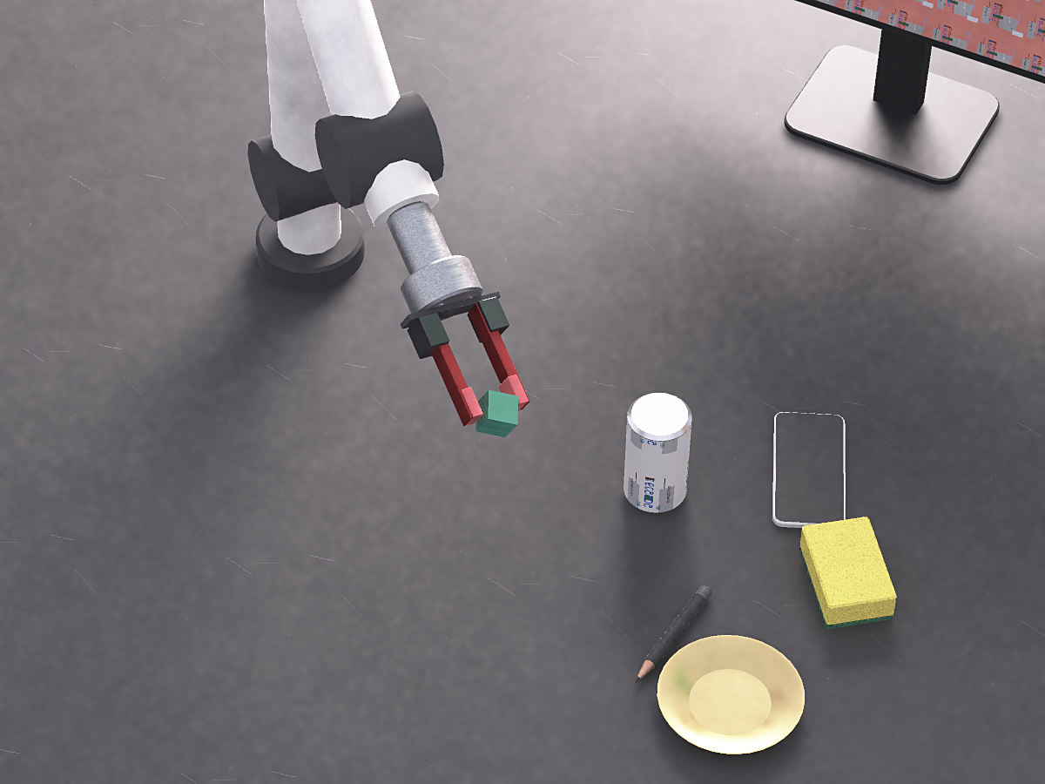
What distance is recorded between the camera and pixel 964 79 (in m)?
3.649

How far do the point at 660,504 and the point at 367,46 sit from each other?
571 mm

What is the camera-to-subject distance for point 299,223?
3.359 meters

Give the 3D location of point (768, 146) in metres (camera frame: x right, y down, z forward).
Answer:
(0.287, -0.286, 3.568)

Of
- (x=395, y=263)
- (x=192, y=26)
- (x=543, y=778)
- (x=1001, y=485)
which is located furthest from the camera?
(x=192, y=26)

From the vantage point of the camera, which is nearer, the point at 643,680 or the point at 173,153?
the point at 643,680

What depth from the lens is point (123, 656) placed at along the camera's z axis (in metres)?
3.060

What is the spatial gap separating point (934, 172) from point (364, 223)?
0.660 meters

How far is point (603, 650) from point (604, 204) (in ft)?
2.102

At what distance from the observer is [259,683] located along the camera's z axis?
3039mm

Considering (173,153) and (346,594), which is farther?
(173,153)

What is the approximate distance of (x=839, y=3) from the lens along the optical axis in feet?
11.540

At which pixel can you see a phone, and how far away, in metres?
[808,469], 3.223 metres

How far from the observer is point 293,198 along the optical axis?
3.302 metres

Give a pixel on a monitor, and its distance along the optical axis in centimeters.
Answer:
[900, 88], 357.4 centimeters

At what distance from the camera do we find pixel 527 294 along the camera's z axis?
3.403m

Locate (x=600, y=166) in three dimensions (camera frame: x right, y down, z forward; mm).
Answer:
(90, -261, 3543)

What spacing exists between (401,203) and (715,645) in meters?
0.541

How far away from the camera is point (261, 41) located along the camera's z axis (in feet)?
12.089
